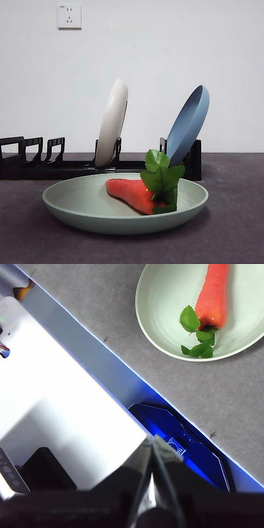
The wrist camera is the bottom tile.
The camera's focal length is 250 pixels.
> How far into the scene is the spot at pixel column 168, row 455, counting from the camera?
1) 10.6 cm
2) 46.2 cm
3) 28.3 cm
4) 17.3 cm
1)
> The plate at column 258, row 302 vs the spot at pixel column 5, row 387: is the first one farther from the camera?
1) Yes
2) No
2)
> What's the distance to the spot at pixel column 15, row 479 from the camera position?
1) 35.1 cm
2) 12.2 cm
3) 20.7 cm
1)
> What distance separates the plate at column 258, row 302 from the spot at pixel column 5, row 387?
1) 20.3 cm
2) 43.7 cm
2)
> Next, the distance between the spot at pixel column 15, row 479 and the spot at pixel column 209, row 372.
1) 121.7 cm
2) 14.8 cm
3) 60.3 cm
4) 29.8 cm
4)
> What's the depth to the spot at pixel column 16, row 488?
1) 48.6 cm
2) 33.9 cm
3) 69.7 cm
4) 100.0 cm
2)
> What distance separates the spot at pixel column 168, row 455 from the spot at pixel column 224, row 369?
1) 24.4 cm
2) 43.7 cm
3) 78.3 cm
1)
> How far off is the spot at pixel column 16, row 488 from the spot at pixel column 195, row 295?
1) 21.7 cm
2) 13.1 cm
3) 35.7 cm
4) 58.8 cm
3)
